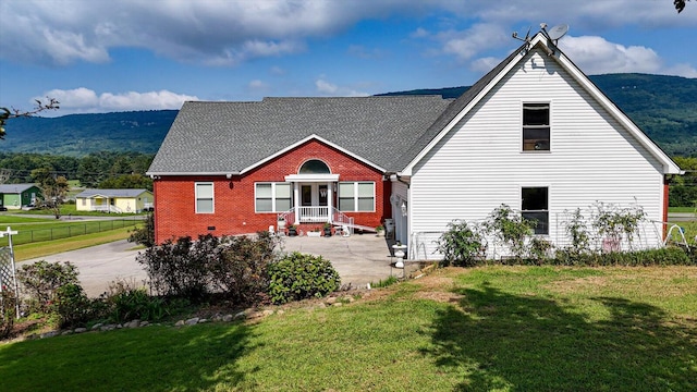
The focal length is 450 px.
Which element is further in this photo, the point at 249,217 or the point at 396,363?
the point at 249,217

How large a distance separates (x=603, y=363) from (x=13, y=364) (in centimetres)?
875

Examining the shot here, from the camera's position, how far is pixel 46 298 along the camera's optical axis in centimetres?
987

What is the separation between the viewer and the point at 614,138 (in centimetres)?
1442

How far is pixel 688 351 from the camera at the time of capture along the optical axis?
6.36 metres

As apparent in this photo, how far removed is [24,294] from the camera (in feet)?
33.8

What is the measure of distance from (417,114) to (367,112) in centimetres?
322

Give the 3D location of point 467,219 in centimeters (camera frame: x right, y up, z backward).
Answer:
(391, -77, -1461)

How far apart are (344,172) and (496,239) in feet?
38.2

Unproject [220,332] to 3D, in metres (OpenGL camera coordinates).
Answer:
(-2.32, -2.48, -8.09)

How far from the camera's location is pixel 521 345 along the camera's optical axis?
6734mm

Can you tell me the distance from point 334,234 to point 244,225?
16.3 ft

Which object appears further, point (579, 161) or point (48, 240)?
point (48, 240)

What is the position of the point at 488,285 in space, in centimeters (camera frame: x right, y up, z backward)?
(336, -216, -1069)

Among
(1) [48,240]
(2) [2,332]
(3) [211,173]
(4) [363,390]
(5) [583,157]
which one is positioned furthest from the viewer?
(1) [48,240]

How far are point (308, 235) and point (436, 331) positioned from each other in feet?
53.5

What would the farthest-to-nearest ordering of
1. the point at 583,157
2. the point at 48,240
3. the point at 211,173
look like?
the point at 48,240, the point at 211,173, the point at 583,157

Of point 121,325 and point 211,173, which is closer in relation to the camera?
point 121,325

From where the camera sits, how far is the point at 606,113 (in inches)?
567

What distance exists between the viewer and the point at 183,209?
23.9 meters

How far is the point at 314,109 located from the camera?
28938 millimetres

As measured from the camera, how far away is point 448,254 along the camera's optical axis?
13.5 meters

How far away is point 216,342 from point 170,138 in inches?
816
